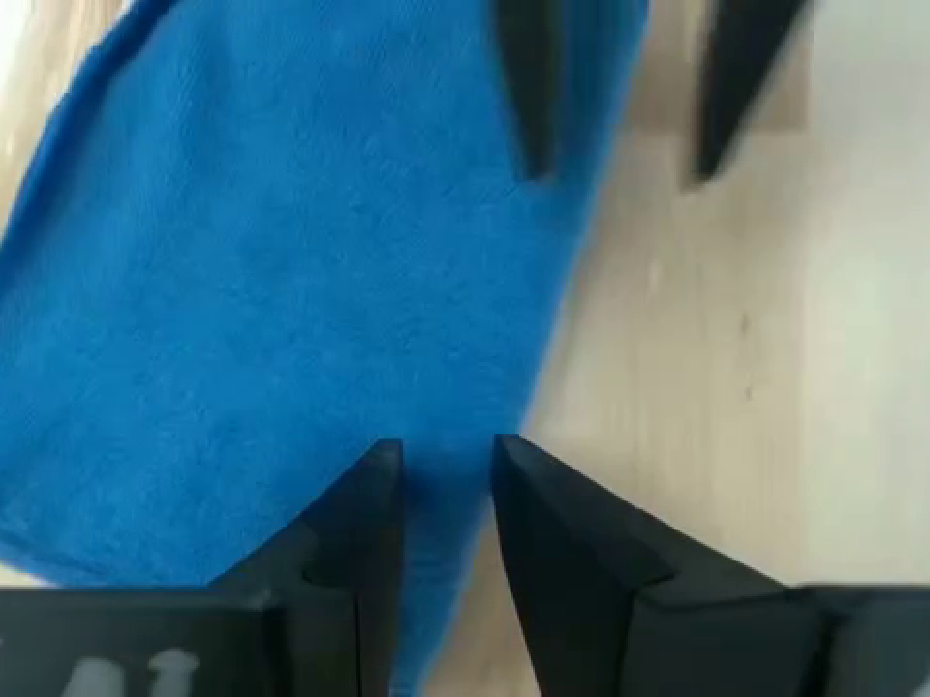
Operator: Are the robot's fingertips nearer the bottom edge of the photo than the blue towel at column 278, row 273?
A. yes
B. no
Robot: A
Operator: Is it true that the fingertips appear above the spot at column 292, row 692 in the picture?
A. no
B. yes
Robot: B
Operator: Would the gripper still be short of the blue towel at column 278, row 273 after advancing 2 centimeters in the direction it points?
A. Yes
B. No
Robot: A
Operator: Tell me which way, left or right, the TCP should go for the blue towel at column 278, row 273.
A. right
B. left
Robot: B
